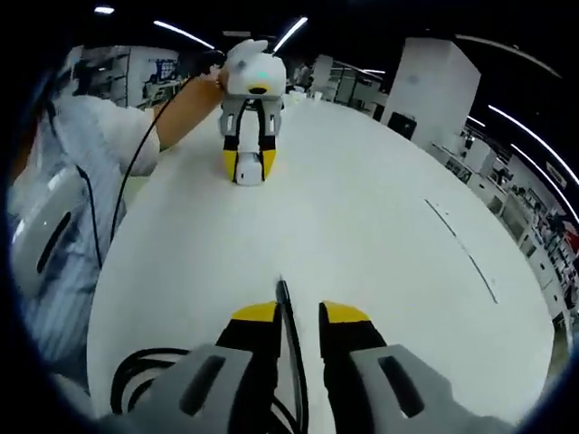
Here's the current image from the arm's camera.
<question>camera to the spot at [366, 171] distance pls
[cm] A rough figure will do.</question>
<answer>Maybe 42 cm.</answer>
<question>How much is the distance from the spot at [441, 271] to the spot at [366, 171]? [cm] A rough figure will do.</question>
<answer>Roughly 28 cm.</answer>
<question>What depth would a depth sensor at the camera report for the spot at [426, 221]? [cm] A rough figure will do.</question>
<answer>Looks like 31 cm.</answer>
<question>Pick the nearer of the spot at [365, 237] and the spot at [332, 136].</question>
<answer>Going with the spot at [365, 237].</answer>
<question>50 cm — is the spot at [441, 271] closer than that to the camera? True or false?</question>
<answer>true</answer>
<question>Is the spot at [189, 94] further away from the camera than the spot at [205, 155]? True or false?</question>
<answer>false</answer>
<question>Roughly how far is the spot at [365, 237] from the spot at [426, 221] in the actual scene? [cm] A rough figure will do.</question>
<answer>Roughly 17 cm.</answer>
